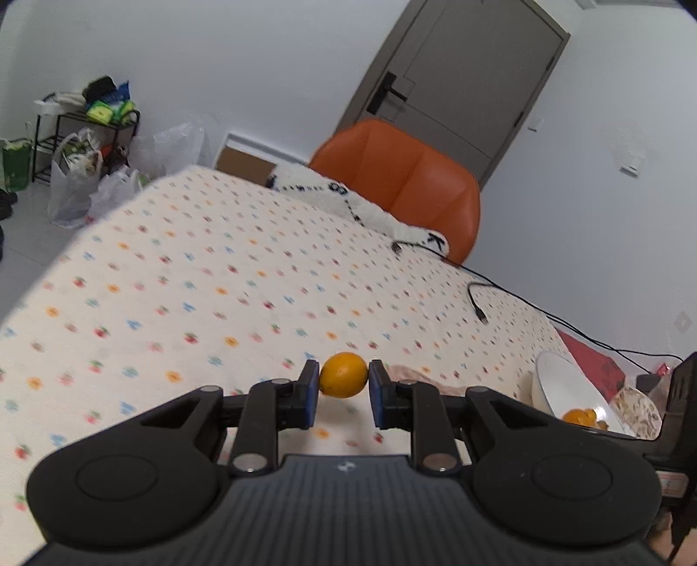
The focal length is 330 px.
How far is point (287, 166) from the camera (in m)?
0.744
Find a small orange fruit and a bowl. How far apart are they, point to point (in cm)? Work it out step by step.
Small orange fruit: pixel (343, 373), depth ≈ 14.3 cm
Bowl: pixel (566, 385), depth ≈ 33.5 cm
Difference in the image plane ≈ 29.8 cm
Depth difference = 33.5 - 14.3 = 19.2 cm
Total distance = √(difference in the image plane² + depth difference²) = √(29.8² + 19.2²) = 35.4 cm
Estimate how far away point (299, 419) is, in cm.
10.1
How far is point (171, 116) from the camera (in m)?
1.288
